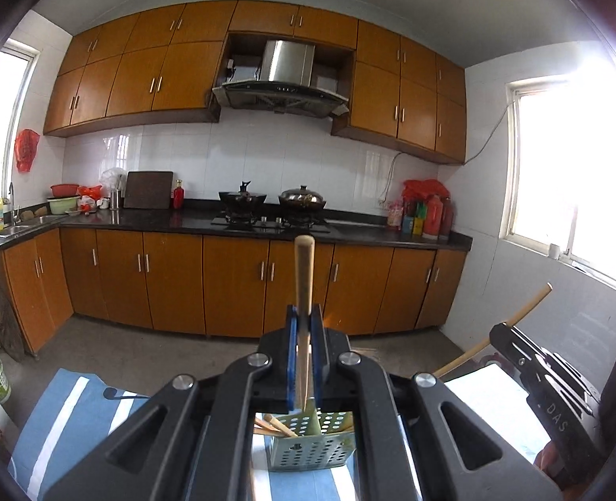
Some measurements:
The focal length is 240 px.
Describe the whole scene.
This is a kitchen with brown cabinets above and below a dark countertop that runs along the walls, with bright windows on both sides. In the foreground, black gripper fingers are around an upright wooden stick above a basket with holes in it. The basket sits on a blue and white striped cloth, and part of another robot arm is visible on the right.
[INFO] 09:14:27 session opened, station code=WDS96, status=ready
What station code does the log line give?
WDS96
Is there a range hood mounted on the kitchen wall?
Yes, there is.
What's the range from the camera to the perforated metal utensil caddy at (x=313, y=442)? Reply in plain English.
I'd say 0.24 m.
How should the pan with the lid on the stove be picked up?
By its handles, keeping it level, in case it's hot.
